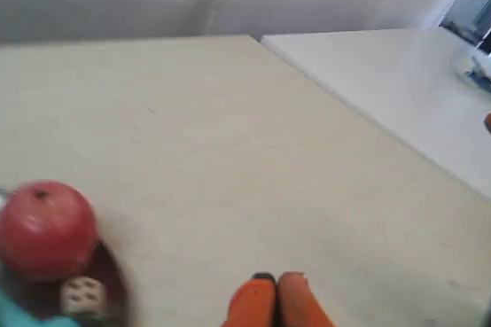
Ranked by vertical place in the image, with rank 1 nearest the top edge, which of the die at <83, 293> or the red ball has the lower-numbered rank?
the red ball
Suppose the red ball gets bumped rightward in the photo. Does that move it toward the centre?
yes
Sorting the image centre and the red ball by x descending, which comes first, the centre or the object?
the centre
